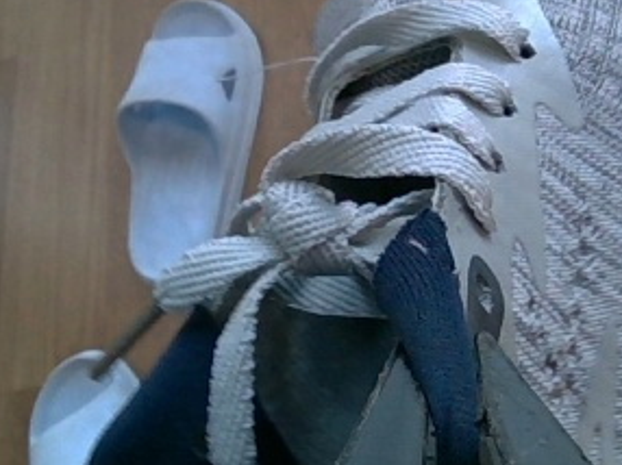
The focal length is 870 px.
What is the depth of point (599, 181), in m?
0.147
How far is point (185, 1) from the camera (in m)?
0.741
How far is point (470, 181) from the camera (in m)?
0.118
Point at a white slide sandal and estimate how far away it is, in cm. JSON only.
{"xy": [188, 114], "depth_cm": 67.4}
